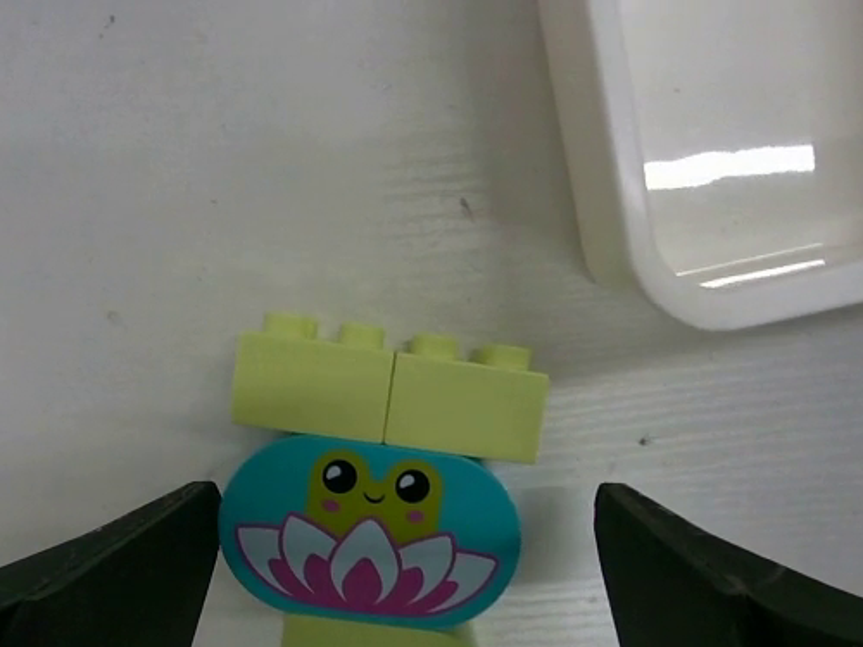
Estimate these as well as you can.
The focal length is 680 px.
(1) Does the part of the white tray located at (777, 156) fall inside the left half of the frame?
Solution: No
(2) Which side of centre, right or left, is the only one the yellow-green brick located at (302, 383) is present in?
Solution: Left
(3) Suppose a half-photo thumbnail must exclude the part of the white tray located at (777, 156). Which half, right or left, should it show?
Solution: Left
